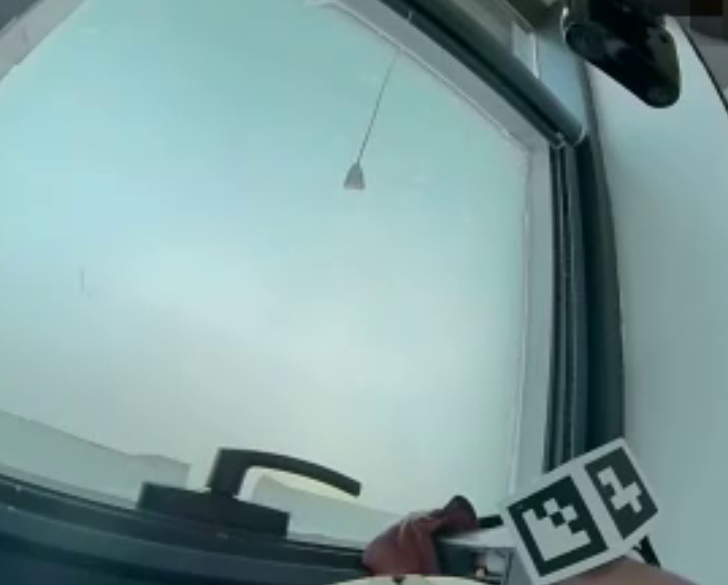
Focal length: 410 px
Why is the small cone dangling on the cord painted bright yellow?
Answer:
It isn't yellow; the small hanging cone looks grey.
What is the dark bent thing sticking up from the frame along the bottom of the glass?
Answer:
It looks like a window handle.
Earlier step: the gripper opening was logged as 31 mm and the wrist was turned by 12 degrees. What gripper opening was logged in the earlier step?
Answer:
The gripper opening was logged as 31 mm.
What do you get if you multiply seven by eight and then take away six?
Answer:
Fifty
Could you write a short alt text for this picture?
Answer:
A tilted view of a pale, bright window with a dark frame, beside a white wall, with black-and-white square markers in the lower right corner.
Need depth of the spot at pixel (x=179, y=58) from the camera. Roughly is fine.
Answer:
44 centimeters
